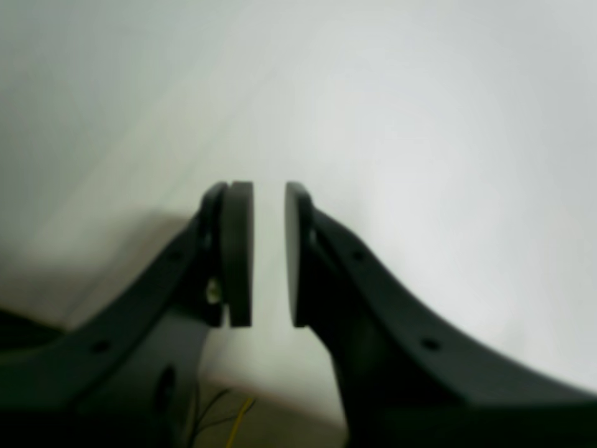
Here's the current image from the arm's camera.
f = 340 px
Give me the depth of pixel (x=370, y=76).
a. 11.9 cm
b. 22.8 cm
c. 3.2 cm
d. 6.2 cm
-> b.
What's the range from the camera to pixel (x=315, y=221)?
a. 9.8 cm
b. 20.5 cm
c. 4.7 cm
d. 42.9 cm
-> a.
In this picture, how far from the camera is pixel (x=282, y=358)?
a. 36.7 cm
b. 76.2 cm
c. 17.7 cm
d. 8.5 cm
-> c.
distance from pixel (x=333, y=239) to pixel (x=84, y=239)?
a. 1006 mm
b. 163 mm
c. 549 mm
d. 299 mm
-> b.
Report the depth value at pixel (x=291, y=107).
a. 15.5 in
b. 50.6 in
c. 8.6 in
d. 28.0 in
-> c.
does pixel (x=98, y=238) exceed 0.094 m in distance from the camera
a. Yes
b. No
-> a.
